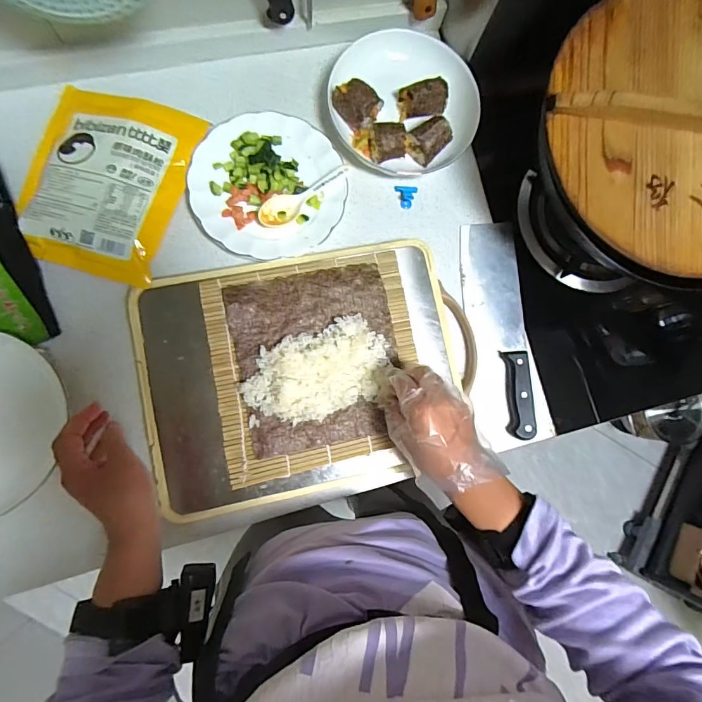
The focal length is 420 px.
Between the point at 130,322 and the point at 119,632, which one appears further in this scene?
the point at 130,322

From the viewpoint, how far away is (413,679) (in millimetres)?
271

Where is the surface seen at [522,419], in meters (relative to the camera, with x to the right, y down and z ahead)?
(0.215, 0.085, 0.527)

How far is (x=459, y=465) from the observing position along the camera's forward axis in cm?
37.5

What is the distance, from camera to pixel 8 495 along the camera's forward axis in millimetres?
463

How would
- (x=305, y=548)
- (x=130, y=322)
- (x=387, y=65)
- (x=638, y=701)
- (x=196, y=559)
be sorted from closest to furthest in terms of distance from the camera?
1. (x=638, y=701)
2. (x=305, y=548)
3. (x=130, y=322)
4. (x=387, y=65)
5. (x=196, y=559)

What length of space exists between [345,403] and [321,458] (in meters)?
0.070

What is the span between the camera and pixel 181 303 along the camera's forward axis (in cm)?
48.9

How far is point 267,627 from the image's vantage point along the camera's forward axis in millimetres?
335

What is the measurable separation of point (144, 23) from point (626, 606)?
779mm

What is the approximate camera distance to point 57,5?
1.226 ft

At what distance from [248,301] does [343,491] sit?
256 millimetres

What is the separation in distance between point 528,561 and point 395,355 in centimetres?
25.0

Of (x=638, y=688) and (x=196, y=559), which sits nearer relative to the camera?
(x=638, y=688)

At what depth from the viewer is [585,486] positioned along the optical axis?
137.7 centimetres

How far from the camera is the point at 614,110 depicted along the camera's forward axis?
0.424m

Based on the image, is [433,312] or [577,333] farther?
[577,333]

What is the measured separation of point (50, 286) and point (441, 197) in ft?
1.637

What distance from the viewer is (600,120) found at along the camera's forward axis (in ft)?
1.399

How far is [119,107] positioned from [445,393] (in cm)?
51.0

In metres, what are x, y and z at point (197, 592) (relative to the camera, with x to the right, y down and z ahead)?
(-0.132, 0.209, 0.364)

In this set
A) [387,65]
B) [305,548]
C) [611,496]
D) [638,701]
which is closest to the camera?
[638,701]

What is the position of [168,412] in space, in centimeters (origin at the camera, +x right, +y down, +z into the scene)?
(-20.7, 7.0, 47.7)
